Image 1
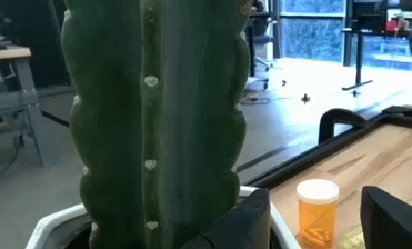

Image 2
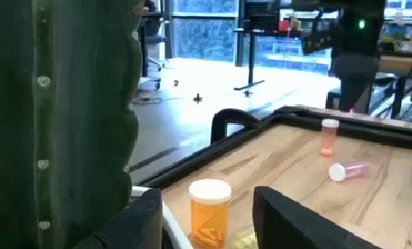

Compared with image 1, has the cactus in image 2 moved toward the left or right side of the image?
left

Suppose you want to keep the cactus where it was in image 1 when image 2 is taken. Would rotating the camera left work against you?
no

